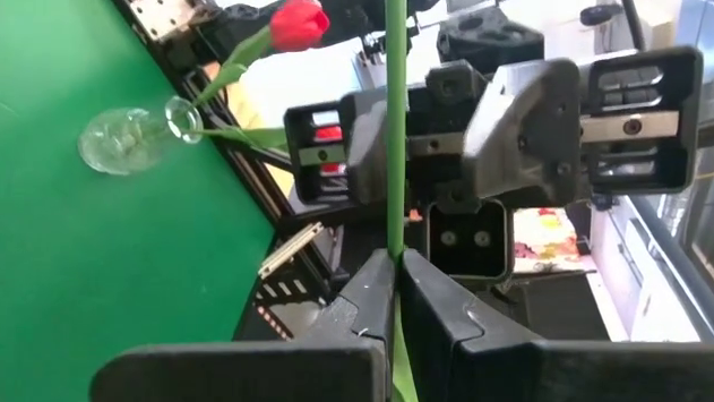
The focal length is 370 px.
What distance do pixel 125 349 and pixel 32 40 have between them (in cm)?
35.2

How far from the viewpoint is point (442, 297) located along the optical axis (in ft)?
0.242

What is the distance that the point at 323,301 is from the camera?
0.900 metres

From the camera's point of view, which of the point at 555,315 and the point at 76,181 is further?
the point at 555,315

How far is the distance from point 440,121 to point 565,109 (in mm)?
56

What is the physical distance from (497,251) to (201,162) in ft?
1.736

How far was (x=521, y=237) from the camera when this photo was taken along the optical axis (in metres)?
2.441

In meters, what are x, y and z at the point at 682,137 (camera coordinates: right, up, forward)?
(0.129, 0.025, 0.142)

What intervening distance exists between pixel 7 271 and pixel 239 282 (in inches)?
12.83

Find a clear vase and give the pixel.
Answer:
(125, 140)

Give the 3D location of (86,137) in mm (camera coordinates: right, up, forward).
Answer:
(-302, 71, 411)

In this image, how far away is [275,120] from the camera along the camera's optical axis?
85.4cm

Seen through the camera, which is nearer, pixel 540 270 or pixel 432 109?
pixel 432 109

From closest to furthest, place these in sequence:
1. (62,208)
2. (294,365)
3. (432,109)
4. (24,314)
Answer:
(294,365) → (432,109) → (24,314) → (62,208)

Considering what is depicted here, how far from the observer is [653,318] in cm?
316.4

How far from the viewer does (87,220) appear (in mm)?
410

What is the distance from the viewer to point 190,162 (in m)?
0.576

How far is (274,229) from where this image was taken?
0.765m
